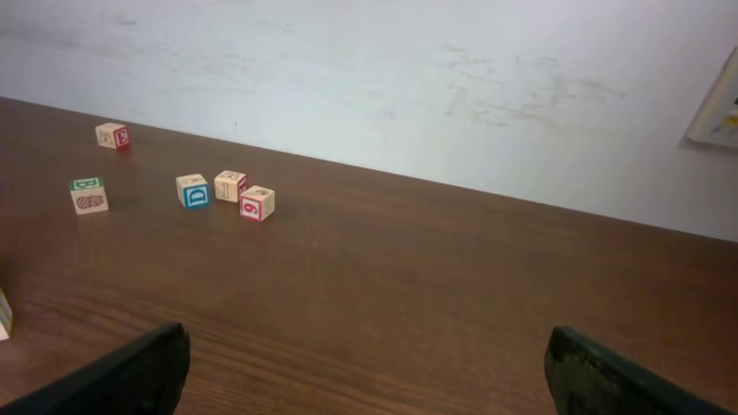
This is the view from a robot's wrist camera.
Tool tip moves 550 mm along its heading. Still short of the red-lettered block near column 257, row 201 afterwards?
Answer:
No
Is the red-lettered block near column 257, row 201 leftward or rightward of the gripper?
Answer:
I'm going with left.
